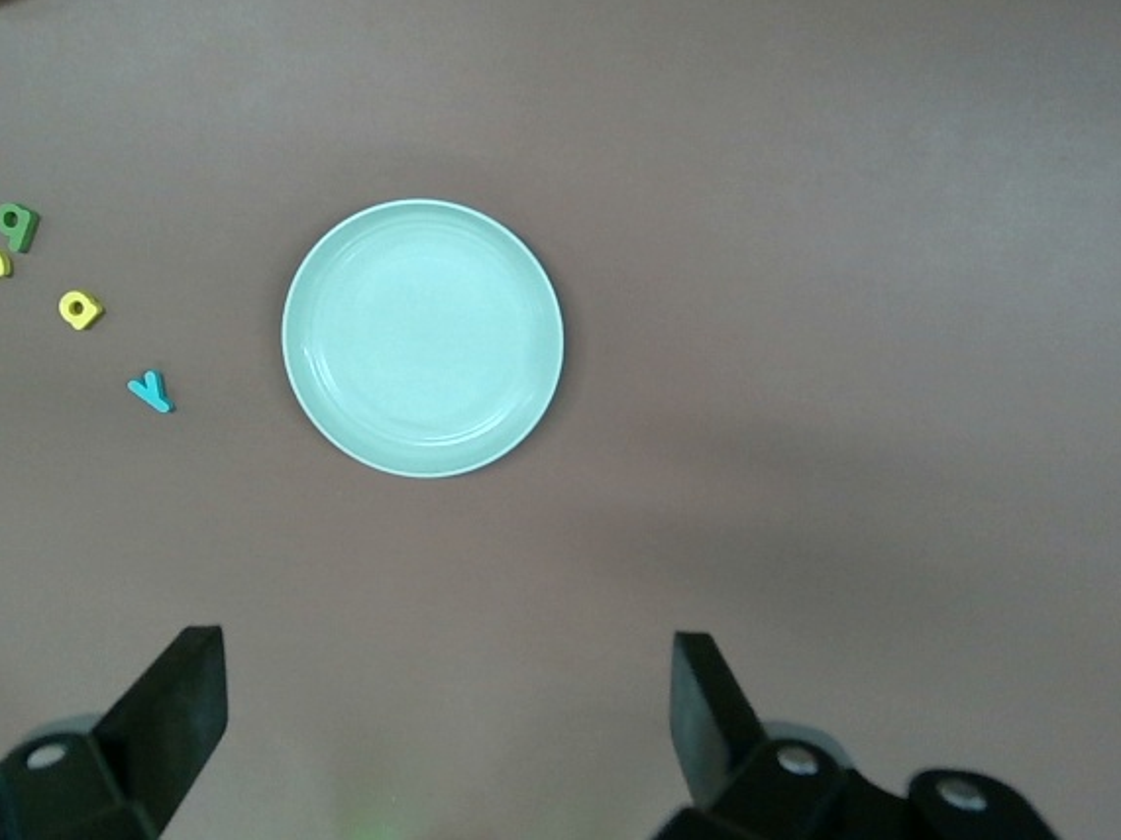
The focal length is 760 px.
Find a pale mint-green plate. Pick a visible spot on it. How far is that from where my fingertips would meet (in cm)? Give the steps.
Where the fingertips would meet: pixel (455, 648), depth ≈ 16.4 cm
Pale mint-green plate: pixel (419, 318), depth ≈ 55.3 cm
Forward = object depth - fingertip depth = 55.3 - 16.4 = 38.9 cm
Right of the fingertips ≈ -5.2 cm
Down from the fingertips ≈ -9.8 cm
Total distance = √(forward² + right² + down²) = √(38.9² + (-5.2)² + (-9.8)²) = 40.5 cm
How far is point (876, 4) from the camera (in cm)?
50.7
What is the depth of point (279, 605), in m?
0.610
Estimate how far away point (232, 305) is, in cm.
56.1
